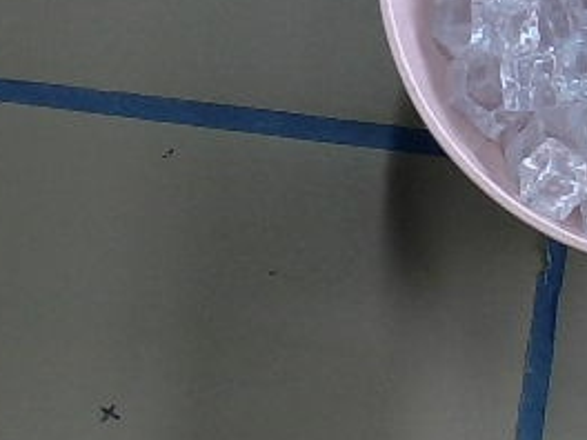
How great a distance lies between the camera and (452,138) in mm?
323

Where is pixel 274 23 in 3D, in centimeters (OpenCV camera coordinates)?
(-0.7, -8.1, 43.3)

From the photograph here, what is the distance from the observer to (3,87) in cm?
45.0

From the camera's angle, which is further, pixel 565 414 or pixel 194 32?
pixel 194 32

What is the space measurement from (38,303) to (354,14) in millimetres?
175

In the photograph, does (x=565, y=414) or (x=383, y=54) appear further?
(x=383, y=54)

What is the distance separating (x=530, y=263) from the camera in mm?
402

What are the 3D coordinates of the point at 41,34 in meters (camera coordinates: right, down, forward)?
(-0.104, -0.077, 0.450)

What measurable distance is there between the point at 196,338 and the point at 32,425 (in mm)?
75

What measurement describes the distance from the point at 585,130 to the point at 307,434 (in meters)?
0.16

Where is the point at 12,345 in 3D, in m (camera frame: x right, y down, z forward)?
(-0.113, 0.052, 0.436)

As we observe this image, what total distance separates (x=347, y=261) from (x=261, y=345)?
4.9 centimetres

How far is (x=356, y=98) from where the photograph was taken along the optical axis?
42.3 cm

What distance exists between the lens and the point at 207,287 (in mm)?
424

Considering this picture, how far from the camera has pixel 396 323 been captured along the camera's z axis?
0.41 m

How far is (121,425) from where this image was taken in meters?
0.42

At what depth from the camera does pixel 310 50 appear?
429 millimetres

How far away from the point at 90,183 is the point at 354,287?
0.12 meters

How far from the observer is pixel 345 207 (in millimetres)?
418

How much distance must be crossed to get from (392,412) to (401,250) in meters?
0.07

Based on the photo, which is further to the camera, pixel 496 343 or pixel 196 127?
pixel 196 127
